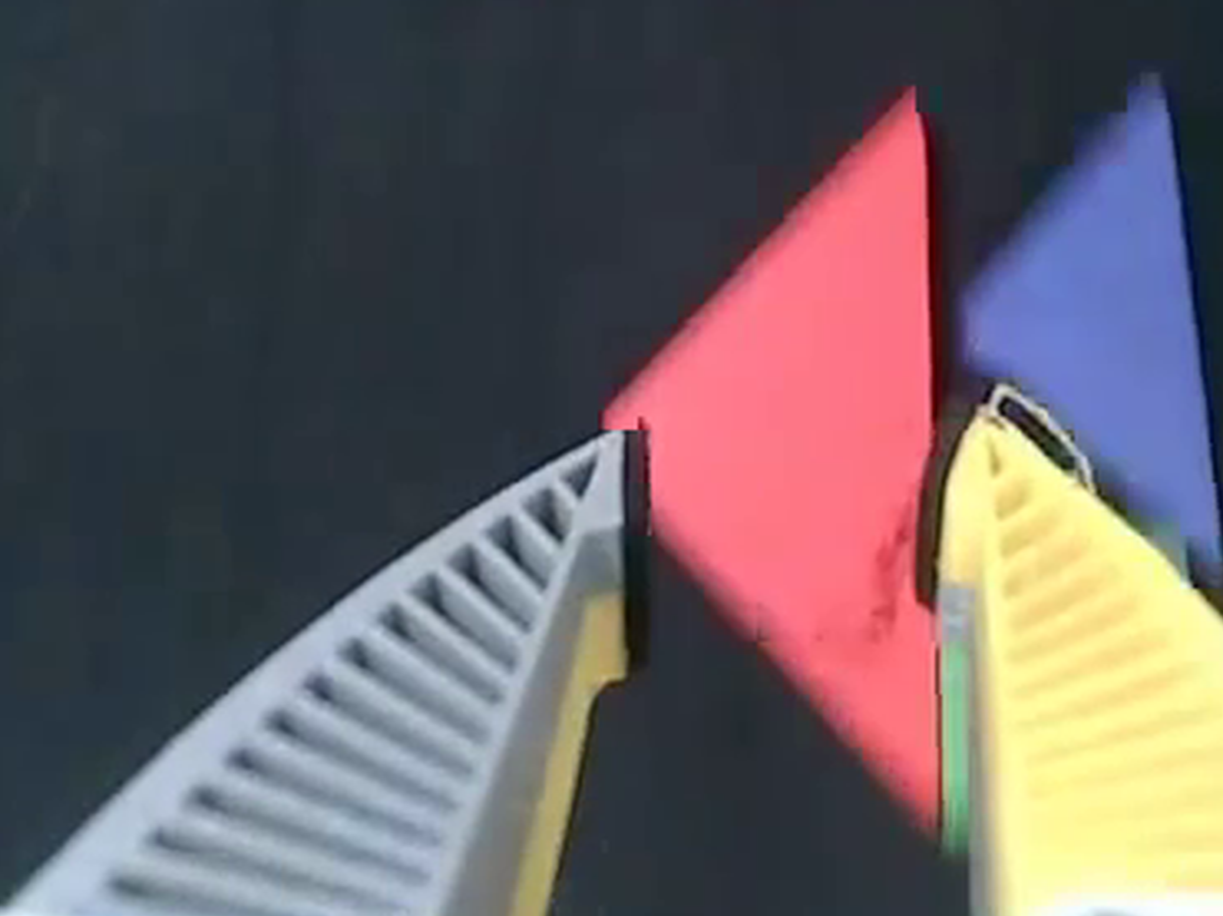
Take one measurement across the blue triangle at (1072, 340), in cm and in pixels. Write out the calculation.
Actual size: about 3.3 cm
Opposite edges: (965, 354), (1197, 325)
Apparent size = sqrt((1197 - 965)^2 + (354 - 325)^2) = 234 px
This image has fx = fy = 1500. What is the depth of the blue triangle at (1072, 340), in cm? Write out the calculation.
Depth = focal length * actual size / apparent size = 1500 * 3.3 / 234 = 21.2 cm
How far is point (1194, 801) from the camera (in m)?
0.086
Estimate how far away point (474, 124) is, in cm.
22.9
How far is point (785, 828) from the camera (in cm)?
20.6
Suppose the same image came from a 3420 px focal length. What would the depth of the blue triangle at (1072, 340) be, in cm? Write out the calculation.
Depth = focal length * actual size / apparent size = 3420 * 3.3 / 234 = 48.2 cm
